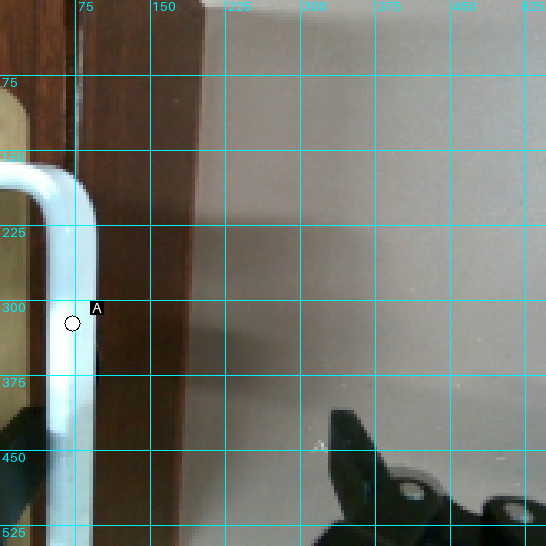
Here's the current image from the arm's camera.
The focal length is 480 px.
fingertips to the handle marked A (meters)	left 0.028 / up 0.047 / back 0.034
